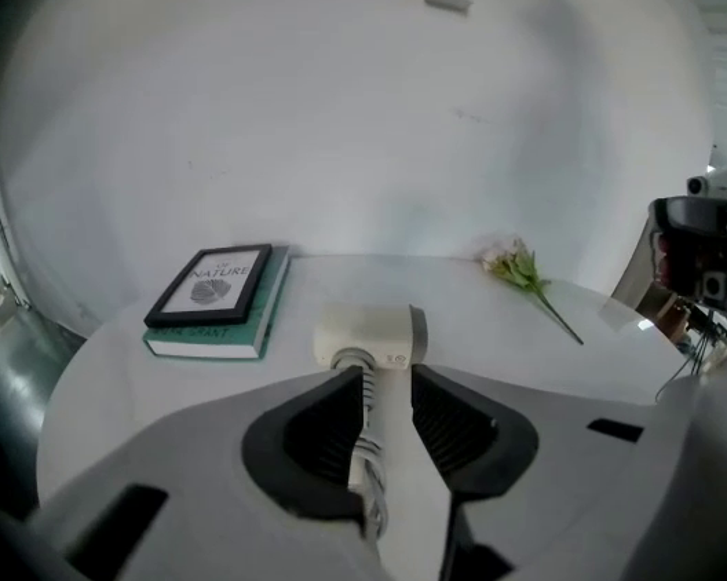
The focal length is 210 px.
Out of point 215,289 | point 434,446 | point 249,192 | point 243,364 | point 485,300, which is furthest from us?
point 249,192

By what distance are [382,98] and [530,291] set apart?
1.616 feet

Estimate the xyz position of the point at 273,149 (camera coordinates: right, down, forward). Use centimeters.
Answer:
(-18.9, -27.7, 34.9)

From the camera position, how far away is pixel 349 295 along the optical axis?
0.35 meters

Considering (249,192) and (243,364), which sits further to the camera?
(249,192)

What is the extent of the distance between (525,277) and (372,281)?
1.056 ft

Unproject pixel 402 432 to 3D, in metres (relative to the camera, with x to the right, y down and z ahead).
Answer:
(0.036, 0.143, 0.186)

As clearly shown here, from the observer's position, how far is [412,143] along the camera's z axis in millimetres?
336

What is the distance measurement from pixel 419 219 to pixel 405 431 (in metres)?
0.39

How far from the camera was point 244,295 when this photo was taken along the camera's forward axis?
0.860 ft

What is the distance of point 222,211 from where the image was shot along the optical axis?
1.401 ft

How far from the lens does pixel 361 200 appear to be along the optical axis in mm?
410

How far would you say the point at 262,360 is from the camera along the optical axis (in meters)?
0.24

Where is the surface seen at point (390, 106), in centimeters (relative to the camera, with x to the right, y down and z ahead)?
(4.2, -34.1, 29.7)

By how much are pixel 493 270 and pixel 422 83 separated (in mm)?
420

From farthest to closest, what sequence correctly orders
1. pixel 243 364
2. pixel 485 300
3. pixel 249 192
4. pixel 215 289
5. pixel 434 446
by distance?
pixel 249 192, pixel 485 300, pixel 215 289, pixel 243 364, pixel 434 446

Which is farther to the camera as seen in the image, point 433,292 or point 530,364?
point 433,292

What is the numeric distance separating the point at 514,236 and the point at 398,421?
0.48 m

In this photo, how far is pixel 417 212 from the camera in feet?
1.38

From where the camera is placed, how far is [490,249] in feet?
1.38

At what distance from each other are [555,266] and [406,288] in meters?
0.49

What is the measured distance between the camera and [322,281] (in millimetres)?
379

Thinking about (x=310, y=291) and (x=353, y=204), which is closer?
(x=310, y=291)
